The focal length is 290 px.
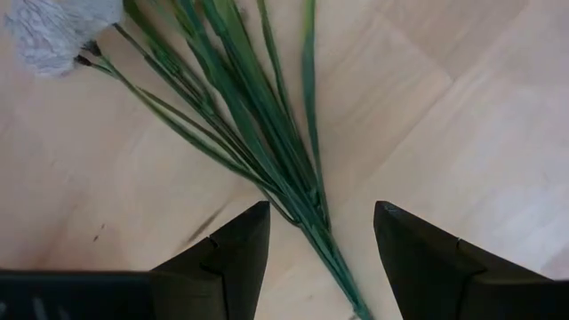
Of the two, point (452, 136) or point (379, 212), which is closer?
point (379, 212)

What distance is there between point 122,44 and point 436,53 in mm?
134

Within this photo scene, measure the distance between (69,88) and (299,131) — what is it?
104 millimetres

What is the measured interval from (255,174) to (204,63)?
0.176 ft

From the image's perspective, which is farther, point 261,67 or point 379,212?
point 261,67

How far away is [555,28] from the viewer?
0.387ft

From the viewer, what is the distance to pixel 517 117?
126 millimetres

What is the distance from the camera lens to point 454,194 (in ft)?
0.44

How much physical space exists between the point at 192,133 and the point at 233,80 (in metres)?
0.03

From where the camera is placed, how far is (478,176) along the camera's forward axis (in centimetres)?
13.2

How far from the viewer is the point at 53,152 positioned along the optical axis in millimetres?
133

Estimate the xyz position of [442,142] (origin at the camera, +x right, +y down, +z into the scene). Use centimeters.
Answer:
(7.0, -0.9, 12.9)

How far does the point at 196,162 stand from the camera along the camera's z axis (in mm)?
133

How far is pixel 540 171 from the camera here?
0.13 m

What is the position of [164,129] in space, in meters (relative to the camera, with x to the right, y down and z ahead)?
(-0.056, -0.015, 0.130)

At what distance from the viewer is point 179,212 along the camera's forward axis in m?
0.14

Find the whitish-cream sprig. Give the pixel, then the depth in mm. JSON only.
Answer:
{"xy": [62, 32], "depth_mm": 119}
